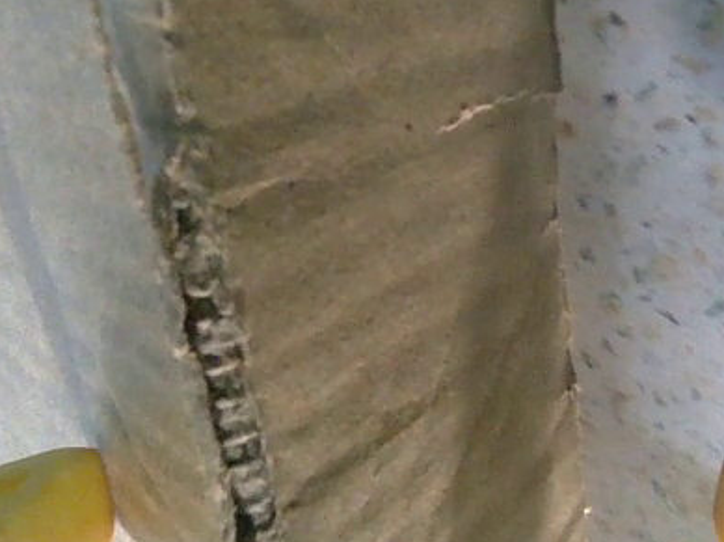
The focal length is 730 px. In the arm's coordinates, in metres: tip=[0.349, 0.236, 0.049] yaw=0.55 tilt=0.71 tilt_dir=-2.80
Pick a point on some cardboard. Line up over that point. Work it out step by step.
Cardboard: at (280, 298)
Where the gripper would land: (411, 485)
Gap right in the image ≈ 0.002 m
Gap up in the image ≈ 0.033 m
Image right, in the arm's axes = (cos(yaw), sin(yaw)) = (cos(0.55), sin(0.55)) = (0.853, 0.523)
Image up, in the arm's axes = (-sin(yaw), cos(yaw)) = (-0.523, 0.853)
Move = gap right · image right + gap up · image up = 0.002 · (0.853, 0.523) + 0.033 · (-0.523, 0.853) = (-0.016, 0.029) m
Goal = tip + move = (0.349, 0.236) + (-0.016, 0.029) = (0.333, 0.265) m
Distance to move = √((-0.016)² + 0.029²) = 0.033 m
Already lined up (within 0.02 m)? 0.033 ≥ 0.02, so no
